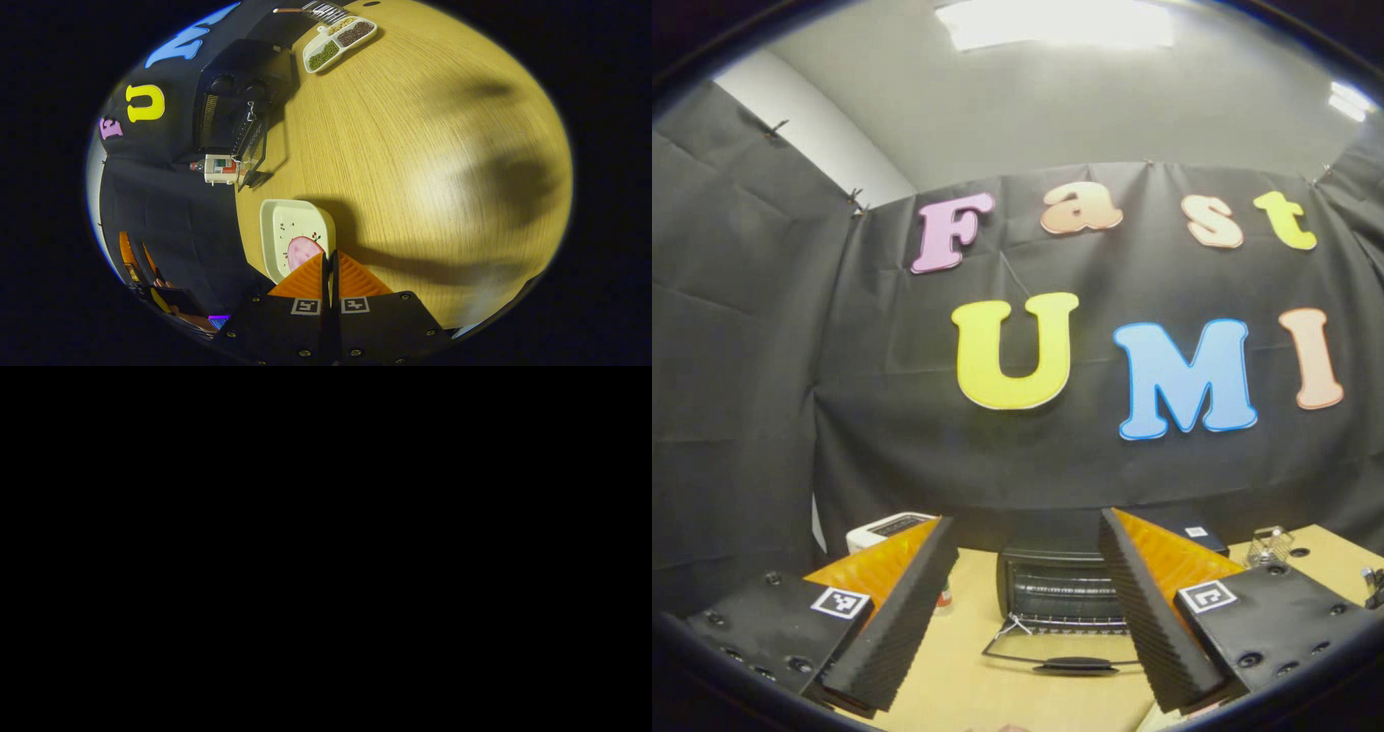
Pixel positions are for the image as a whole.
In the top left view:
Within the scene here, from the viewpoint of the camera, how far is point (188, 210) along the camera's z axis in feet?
3.295

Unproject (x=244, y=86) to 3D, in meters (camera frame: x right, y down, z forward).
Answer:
(-0.148, -0.202, 0.209)

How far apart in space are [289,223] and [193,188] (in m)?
1.283

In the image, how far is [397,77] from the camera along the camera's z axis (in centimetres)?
11.6

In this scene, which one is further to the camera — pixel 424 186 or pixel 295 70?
pixel 295 70

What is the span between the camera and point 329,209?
19.8cm

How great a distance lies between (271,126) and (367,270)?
37.9 cm

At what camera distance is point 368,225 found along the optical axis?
15.3 cm

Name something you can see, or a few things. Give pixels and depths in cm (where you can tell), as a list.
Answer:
- wooden table (407, 152): 12.1 cm
- white plate (295, 229): 19.9 cm
- bottle (218, 170): 52.1 cm
- divided tray (338, 43)
- pink food slice (302, 252): 17.5 cm

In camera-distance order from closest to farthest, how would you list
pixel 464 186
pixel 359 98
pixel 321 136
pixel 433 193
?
pixel 464 186
pixel 433 193
pixel 359 98
pixel 321 136

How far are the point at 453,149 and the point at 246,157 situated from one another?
41.6cm

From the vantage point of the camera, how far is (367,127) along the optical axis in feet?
0.497

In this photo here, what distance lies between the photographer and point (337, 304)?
66mm

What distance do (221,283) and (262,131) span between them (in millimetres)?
1404

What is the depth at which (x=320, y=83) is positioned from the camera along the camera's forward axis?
0.208 m

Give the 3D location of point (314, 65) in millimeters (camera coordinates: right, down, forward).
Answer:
(-22, -233, 201)

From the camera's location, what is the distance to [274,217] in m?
0.245

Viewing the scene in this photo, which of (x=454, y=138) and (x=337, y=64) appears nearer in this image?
(x=454, y=138)
